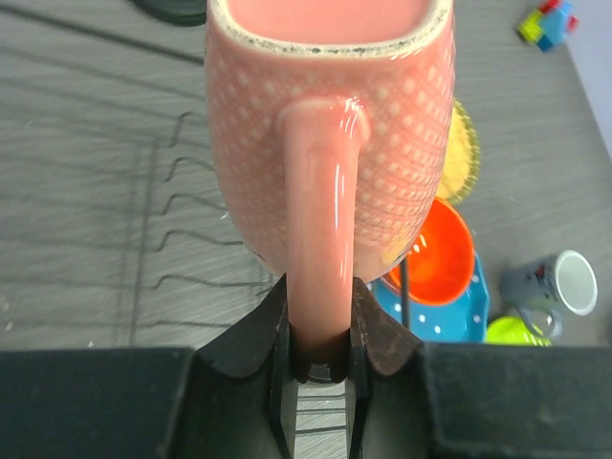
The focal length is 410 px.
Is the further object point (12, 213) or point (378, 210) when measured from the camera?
point (12, 213)

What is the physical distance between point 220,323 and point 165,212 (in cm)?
11.0

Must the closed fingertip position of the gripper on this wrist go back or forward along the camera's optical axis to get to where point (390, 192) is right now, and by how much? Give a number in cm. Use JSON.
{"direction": "back", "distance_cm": 4.6}

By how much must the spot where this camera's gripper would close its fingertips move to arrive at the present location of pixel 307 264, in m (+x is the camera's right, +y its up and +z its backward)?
(-0.004, 0.011, 0.059)

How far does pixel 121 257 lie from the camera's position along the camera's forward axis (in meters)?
0.351

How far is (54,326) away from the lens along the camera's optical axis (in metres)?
0.322

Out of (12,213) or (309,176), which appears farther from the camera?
(12,213)

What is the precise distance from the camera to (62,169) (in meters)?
0.349

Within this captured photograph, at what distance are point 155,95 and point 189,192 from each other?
0.099 m

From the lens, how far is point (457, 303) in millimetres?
468

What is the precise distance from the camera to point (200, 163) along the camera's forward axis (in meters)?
0.398

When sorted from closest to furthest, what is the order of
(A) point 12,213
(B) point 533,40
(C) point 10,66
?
(A) point 12,213 → (C) point 10,66 → (B) point 533,40

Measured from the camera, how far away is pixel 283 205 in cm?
10.5

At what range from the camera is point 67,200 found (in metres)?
0.345

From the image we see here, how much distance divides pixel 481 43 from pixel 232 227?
0.491 metres

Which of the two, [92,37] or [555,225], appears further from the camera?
[555,225]

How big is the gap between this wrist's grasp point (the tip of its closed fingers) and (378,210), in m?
0.050

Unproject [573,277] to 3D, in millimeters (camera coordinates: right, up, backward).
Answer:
(300, -54, -445)

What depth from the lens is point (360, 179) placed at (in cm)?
9.7

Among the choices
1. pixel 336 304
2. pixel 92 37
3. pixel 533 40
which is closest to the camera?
pixel 336 304

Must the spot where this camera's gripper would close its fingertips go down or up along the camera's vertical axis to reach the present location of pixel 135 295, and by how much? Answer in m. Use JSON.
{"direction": "down", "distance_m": 0.036}

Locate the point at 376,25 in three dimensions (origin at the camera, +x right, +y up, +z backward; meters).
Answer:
(0.014, 0.040, -0.079)

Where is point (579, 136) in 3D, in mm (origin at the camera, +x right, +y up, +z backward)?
(460, 157, -666)

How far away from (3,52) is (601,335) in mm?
772

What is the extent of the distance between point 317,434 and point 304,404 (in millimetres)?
30

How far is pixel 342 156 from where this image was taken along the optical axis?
0.275 feet

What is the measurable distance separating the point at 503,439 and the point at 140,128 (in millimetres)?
404
